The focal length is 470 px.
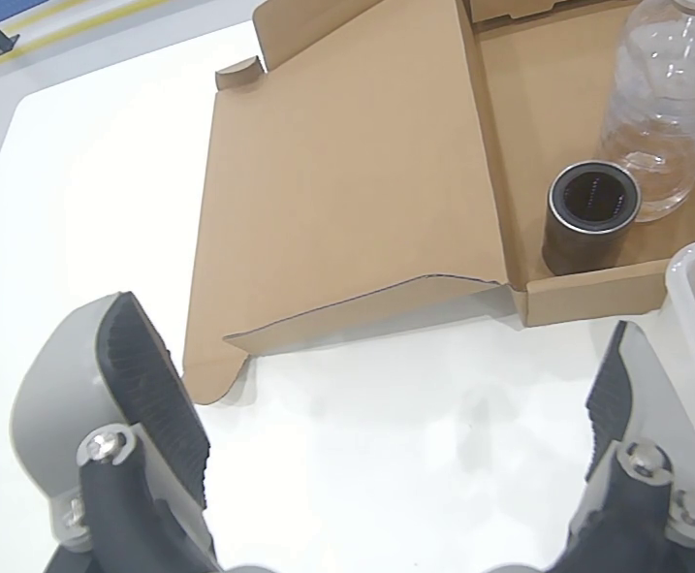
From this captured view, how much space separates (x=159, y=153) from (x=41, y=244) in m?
0.165

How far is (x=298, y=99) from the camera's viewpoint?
44.2 centimetres

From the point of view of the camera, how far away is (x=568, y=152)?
1.160ft

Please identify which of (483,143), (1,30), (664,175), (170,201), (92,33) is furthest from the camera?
(1,30)

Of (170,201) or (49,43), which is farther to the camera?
(49,43)

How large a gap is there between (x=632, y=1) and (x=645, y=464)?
467 millimetres

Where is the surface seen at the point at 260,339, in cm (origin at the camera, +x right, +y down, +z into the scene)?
(-5.9, 3.7, 32.0)

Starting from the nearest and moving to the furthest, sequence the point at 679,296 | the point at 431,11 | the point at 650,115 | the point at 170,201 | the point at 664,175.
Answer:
the point at 679,296 < the point at 650,115 < the point at 664,175 < the point at 431,11 < the point at 170,201

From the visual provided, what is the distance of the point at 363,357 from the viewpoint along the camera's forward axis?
1.132 ft

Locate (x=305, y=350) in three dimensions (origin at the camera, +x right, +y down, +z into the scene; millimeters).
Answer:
(-32, 50, 363)

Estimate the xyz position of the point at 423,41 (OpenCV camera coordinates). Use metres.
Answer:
(0.061, -0.198, 0.372)

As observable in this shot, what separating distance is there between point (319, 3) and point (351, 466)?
407mm

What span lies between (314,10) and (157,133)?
219mm

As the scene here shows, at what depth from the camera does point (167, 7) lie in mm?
2356

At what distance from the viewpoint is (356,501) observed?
0.306 metres

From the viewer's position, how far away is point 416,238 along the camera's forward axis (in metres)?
0.308

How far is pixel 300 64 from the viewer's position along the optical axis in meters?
0.460

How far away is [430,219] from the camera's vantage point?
30.7cm

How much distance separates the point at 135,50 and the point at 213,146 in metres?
2.210

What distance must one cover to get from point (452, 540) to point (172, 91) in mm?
542

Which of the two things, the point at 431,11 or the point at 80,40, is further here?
the point at 80,40

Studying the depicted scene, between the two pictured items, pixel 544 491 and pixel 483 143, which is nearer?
pixel 544 491

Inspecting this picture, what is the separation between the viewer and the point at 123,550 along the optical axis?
0.071 m
